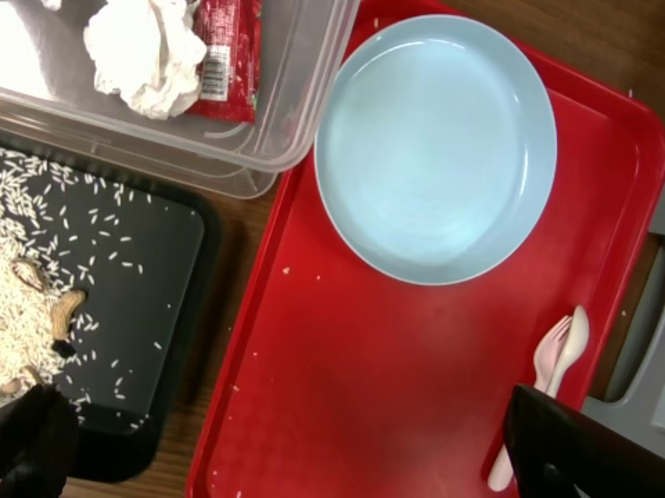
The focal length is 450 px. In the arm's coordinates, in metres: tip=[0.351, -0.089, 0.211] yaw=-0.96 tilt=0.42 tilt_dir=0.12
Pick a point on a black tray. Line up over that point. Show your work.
Black tray: at (146, 305)
Going straight down, the gripper lands at: (222, 271)
Gap right in the image ≈ -0.051 m
Gap up in the image ≈ -0.022 m
Image right, in the arm's axes = (cos(yaw), sin(yaw)) = (cos(-0.96), sin(-0.96)) = (0.574, -0.819)
Image up, in the arm's axes = (-sin(yaw), cos(yaw)) = (0.819, 0.574)
Move = gap right * image right + gap up * image up = -0.051 * (0.574, -0.819) + (-0.022) * (0.819, 0.574) = (-0.047, 0.029) m
New position = tip + move = (0.351, -0.089) + (-0.047, 0.029) = (0.304, -0.060) m
Distance to move = sqrt((-0.047)^2 + 0.029^2) = 0.055 m
Lined up before moving (within 0.02 m)? 0.055 >= 0.02, so no
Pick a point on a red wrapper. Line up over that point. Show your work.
Red wrapper: at (226, 22)
Going straight down, the gripper lands at: (222, 271)
Gap right in the image ≈ 0.001 m
Gap up in the image ≈ 0.157 m
Image right, in the arm's axes = (cos(yaw), sin(yaw)) = (cos(-0.96), sin(-0.96)) = (0.574, -0.819)
Image up, in the arm's axes = (-sin(yaw), cos(yaw)) = (0.819, 0.574)
Move = gap right * image right + gap up * image up = 0.001 * (0.574, -0.819) + 0.157 * (0.819, 0.574) = (0.129, 0.089) m
New position = tip + move = (0.351, -0.089) + (0.129, 0.089) = (0.480, 0.000) m
Distance to move = sqrt(0.129^2 + 0.089^2) = 0.157 m
Lined up before moving (within 0.02 m)? 0.157 >= 0.02, so no
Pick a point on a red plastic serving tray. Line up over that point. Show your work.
Red plastic serving tray: at (374, 367)
Going straight down, the gripper lands at: (222, 271)
Gap right in the image ≈ 0.115 m
Gap up in the image ≈ -0.076 m
Image right, in the arm's axes = (cos(yaw), sin(yaw)) = (cos(-0.96), sin(-0.96)) = (0.574, -0.819)
Image up, in the arm's axes = (-sin(yaw), cos(yaw)) = (0.819, 0.574)
Move = gap right * image right + gap up * image up = 0.115 * (0.574, -0.819) + (-0.076) * (0.819, 0.574) = (0.004, -0.138) m
New position = tip + move = (0.351, -0.089) + (0.004, -0.138) = (0.355, -0.227) m
Distance to move = sqrt(0.004^2 + (-0.138)^2) = 0.138 m
Lined up before moving (within 0.02 m)? 0.138 >= 0.02, so no
